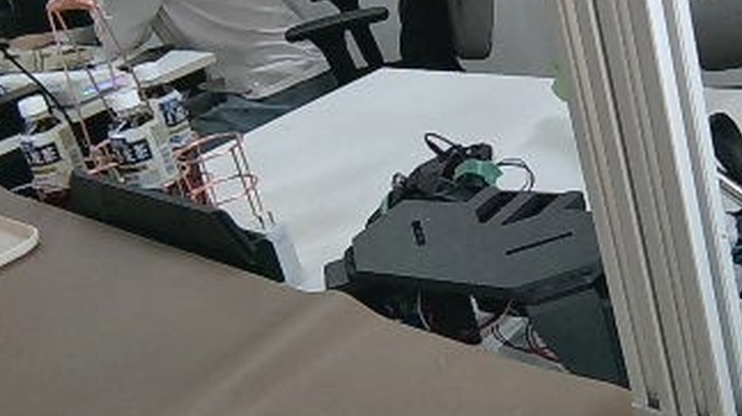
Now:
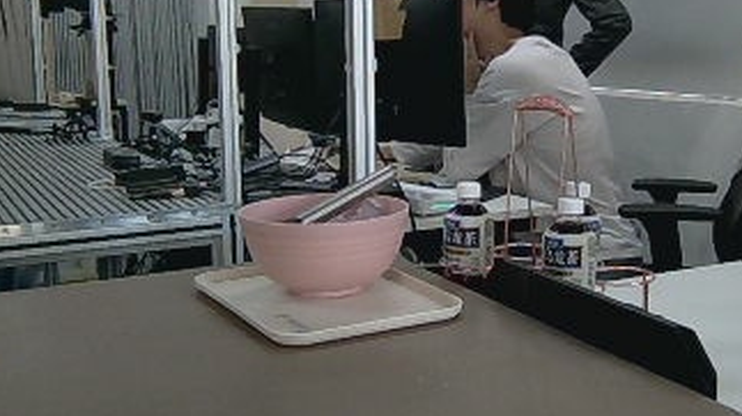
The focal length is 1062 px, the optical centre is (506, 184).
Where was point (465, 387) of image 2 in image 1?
[19, 334]
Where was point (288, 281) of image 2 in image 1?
out of view
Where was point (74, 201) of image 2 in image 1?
out of view
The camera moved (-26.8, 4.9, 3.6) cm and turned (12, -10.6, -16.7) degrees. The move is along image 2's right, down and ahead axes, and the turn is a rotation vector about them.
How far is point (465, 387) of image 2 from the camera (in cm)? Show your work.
In image 1: (19, 334)
Lens distortion: small
Without the rotation = (19, 334) rotated by (-12, 10.6, 16.7) degrees = (172, 432)
Parallax in x = 172 − 465 = -293 px
Pixels from centre = 172 − 506 = -334 px
Depth = (focal length × move right − pixels from centre × move ahead) ÷ parallax = (1062 × (-26.8) − (-334) × 3.6) ÷ (-293) = (-28461.6 − (-1202.4)) ÷ (-293) = -27259.2 ÷ (-293) = 93.0 cm
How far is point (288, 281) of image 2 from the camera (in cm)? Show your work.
In image 1: out of view, so can't triangulate
Depth ≈ 119.6 cm
